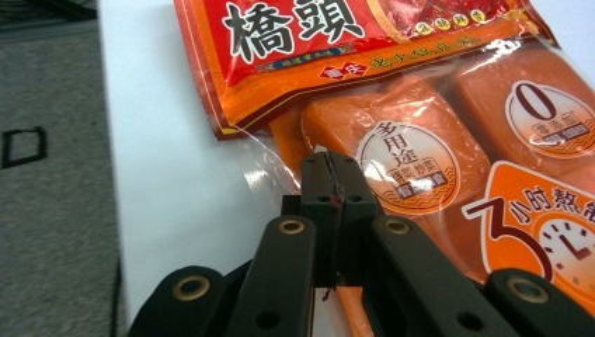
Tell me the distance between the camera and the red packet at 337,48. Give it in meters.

About 0.137m.

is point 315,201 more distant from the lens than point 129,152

Nope.

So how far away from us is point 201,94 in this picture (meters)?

About 0.122m.

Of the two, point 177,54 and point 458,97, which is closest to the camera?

Point 458,97.

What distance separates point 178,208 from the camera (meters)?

About 0.109m.

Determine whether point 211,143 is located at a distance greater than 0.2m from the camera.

Nope.

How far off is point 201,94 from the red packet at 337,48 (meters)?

About 0.064m.

